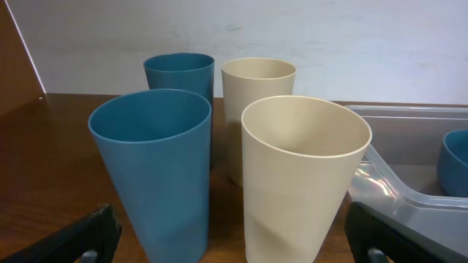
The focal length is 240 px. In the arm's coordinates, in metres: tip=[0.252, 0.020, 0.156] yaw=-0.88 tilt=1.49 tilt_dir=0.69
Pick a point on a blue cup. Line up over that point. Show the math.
Blue cup: pixel (150, 125)
Spot straight below the gripper: below the picture
Offset right in the picture ≈ -0.081 m
Offset up in the picture ≈ 0.136 m
Picture right, in the arm's axes = (cos(yaw), sin(yaw)) = (cos(-0.88), sin(-0.88)) = (0.637, -0.771)
Picture up, in the arm's axes = (-sin(yaw), cos(yaw)) = (0.771, 0.637)
Move = offset right × picture right + offset up × picture up = -0.081 × (0.637, -0.771) + 0.136 × (0.771, 0.637) = (0.053, 0.149) m
Goal = tip + move = (0.252, 0.020) + (0.053, 0.149) = (0.305, 0.169) m
Length of the move = √(0.053² + 0.149²) = 0.158 m
Lined up already (within 0.02 m)? 0.158 ≥ 0.02, so no
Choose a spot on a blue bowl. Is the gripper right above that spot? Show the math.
Blue bowl: pixel (452, 164)
Spot straight below the gripper: below the picture
Offset right in the picture ≈ 0.276 m
Offset up in the picture ≈ 0.171 m
Picture right, in the arm's axes = (cos(yaw), sin(yaw)) = (cos(-0.88), sin(-0.88)) = (0.637, -0.771)
Picture up, in the arm's axes = (-sin(yaw), cos(yaw)) = (0.771, 0.637)
Move = offset right × picture right + offset up × picture up = 0.276 × (0.637, -0.771) + 0.171 × (0.771, 0.637) = (0.308, -0.104) m
Goal = tip + move = (0.252, 0.020) + (0.308, -0.104) = (0.560, -0.084) m
Length of the move = √(0.308² + (-0.104)²) = 0.325 m
Lined up (within 0.02 m)? 0.325 ≥ 0.02, so no
